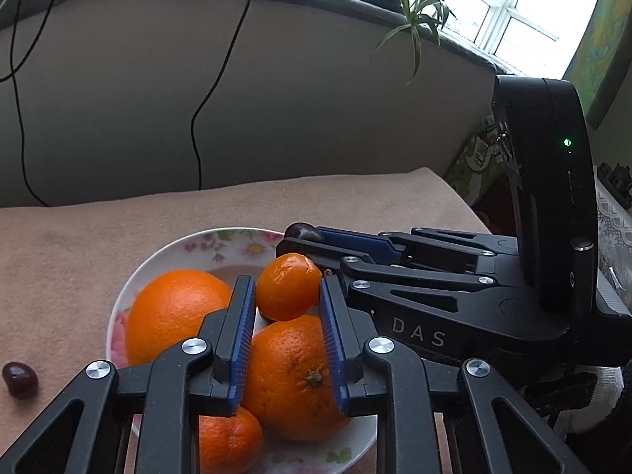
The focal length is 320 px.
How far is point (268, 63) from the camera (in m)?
0.385
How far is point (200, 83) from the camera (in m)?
0.362
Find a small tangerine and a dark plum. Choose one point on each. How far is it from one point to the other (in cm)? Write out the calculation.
Small tangerine: pixel (228, 439), depth ≈ 10.9 cm
Dark plum: pixel (300, 230), depth ≈ 18.7 cm
Offset in the image plane ≈ 9.2 cm
Depth offset = 18.7 − 10.9 = 7.8 cm
Distance = √(offset in the image plane² + depth offset²) = √(9.2² + 7.8²) = 12.1 cm
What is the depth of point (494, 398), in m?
0.053
